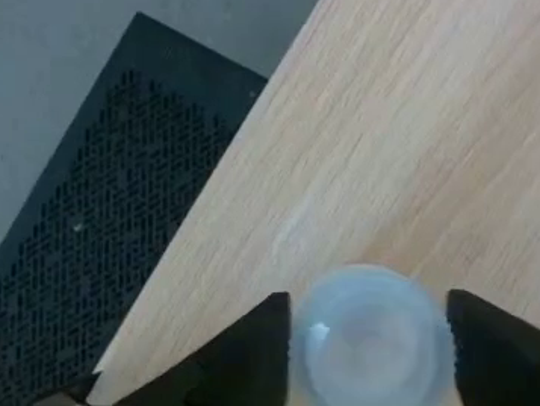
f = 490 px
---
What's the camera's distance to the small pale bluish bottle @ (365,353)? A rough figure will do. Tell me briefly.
About 0.08 m.
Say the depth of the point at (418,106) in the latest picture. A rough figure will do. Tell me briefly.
Somewhere near 0.15 m.
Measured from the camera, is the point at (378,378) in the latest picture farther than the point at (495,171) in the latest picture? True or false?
false
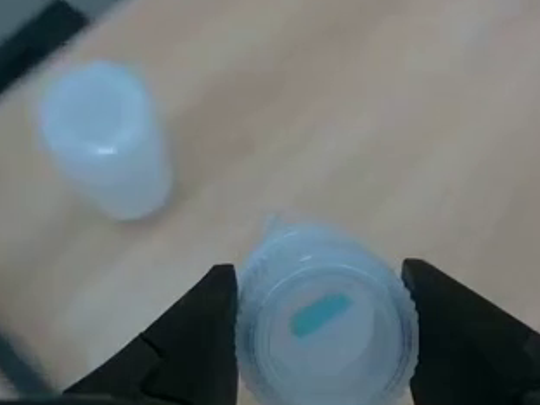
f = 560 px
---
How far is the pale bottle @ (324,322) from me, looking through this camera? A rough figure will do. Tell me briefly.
0.09 m.
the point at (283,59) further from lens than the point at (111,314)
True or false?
true
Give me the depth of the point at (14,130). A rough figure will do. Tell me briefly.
It's 0.21 m away.
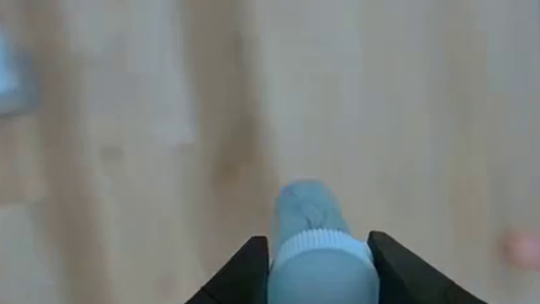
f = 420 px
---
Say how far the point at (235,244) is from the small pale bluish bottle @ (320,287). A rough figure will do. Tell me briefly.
0.28 m
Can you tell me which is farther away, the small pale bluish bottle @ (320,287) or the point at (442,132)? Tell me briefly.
It's the point at (442,132).
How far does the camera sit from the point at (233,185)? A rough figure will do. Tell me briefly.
About 0.37 m from the camera.
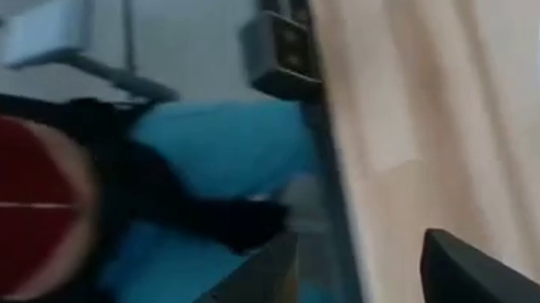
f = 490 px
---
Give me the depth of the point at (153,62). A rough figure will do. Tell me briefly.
About 1.85 m from the camera.
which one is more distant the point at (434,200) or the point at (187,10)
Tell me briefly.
It would be the point at (187,10).
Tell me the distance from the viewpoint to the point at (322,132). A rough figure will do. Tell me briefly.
Maybe 0.33 m.
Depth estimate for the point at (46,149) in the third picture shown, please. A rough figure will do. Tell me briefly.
It's 0.33 m away.
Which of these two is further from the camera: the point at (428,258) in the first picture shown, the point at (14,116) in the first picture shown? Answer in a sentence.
The point at (14,116) in the first picture shown lies farther out.
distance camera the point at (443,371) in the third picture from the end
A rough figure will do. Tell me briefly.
Around 0.08 m.
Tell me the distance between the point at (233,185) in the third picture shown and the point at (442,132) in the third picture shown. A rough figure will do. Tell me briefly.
Roughly 0.17 m.
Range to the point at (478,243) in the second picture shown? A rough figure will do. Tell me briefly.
About 0.21 m.
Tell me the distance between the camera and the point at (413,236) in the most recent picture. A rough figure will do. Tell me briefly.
I'd say 0.27 m.
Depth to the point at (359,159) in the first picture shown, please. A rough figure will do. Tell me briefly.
0.15 m or so.
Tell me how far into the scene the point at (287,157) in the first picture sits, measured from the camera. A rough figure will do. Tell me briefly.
I'd estimate 0.15 m.
